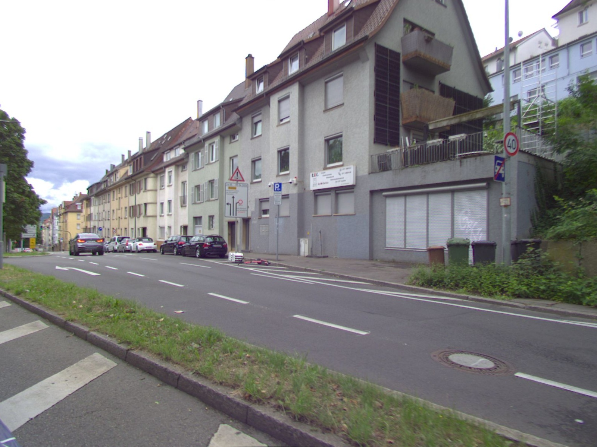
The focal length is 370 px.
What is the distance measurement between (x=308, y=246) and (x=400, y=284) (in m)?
10.1

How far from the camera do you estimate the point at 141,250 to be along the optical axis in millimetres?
33461

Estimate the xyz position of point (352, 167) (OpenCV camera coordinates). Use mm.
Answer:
(2512, -2552, 17782)

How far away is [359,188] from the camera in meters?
17.6

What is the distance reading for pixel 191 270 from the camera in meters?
15.4

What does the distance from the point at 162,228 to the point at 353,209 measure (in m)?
29.0

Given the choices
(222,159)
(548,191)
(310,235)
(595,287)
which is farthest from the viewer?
(222,159)

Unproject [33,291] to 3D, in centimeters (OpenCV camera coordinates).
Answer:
(-625, 157, 835)

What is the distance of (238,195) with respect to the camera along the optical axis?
63.5ft

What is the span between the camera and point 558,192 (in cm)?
1409

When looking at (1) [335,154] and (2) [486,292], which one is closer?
(2) [486,292]

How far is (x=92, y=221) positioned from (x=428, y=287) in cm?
7717

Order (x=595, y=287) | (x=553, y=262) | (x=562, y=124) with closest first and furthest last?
(x=595, y=287) → (x=553, y=262) → (x=562, y=124)

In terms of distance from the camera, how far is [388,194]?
16.3 metres

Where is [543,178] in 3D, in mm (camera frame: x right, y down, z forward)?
(8325, -1510, 13325)

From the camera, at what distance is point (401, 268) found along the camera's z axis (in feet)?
47.4

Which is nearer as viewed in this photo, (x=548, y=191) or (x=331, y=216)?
(x=548, y=191)

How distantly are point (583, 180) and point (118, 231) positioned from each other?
5609cm

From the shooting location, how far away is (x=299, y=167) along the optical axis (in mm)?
20838

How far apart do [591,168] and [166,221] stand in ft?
115

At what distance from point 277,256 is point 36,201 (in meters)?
28.9

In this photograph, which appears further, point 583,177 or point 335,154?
point 335,154

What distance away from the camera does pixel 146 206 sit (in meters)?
43.0
